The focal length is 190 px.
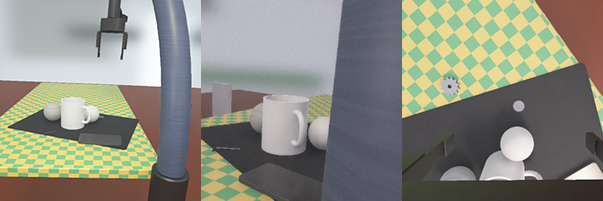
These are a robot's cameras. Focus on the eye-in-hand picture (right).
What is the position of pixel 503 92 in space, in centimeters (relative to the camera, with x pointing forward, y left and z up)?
(40.5, -0.4, 1.7)

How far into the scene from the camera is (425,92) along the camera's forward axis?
425mm

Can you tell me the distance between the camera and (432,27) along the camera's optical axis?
1.302ft

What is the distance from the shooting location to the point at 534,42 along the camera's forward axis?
380mm

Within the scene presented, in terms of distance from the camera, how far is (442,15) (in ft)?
1.279

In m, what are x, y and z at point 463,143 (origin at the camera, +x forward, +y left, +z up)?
(0.437, 0.084, -0.094)

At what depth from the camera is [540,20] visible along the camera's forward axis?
1.214 ft

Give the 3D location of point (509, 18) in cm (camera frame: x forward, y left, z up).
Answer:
(37.6, -1.5, 16.4)

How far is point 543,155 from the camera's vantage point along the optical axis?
1.387 ft

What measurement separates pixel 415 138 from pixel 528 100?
261mm

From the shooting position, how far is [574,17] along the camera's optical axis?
996mm

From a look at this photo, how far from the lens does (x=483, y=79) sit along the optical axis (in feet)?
1.332

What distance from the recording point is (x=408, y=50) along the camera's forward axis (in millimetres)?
411
